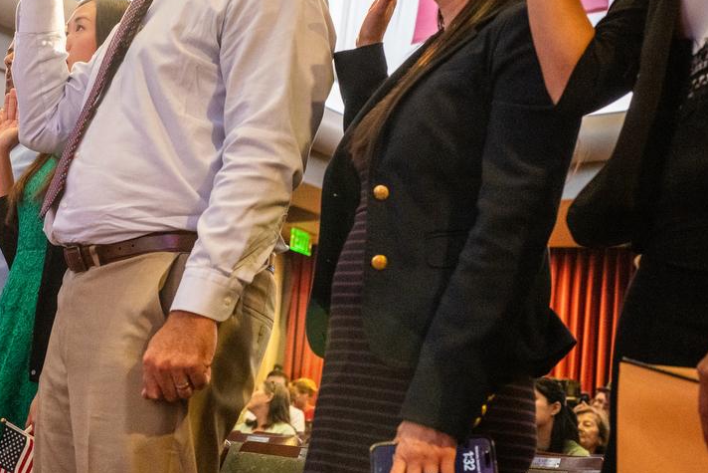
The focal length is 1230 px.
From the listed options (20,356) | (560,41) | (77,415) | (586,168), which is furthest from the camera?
(586,168)

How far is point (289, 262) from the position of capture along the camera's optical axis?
14.1 meters

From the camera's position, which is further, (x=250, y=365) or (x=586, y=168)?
(x=586, y=168)

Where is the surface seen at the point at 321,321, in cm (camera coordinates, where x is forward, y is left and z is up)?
(185, 5, -13)

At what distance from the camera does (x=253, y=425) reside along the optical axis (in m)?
9.51

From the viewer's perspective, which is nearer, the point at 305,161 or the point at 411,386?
the point at 411,386

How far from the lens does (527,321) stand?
5.18 ft

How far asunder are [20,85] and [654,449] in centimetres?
141

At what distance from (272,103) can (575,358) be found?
11.2 m

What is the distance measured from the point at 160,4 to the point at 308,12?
0.26m

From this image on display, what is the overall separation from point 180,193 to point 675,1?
0.78 metres

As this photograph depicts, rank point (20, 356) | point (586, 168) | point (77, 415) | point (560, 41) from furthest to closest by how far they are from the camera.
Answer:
point (586, 168) → point (20, 356) → point (77, 415) → point (560, 41)

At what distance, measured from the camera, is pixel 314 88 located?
2.00m

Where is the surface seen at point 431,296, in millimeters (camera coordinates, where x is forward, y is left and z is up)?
(1570, -94, -74)

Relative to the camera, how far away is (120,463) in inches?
67.3

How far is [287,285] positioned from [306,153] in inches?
477

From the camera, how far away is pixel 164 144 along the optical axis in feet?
6.17

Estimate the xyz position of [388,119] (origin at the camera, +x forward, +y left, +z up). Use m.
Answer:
(1.70, -0.05, 0.16)

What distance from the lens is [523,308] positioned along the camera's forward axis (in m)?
1.57

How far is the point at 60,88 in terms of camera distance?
2.21m

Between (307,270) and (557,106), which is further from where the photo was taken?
(307,270)

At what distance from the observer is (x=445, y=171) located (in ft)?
5.39

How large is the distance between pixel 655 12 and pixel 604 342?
11.3 meters
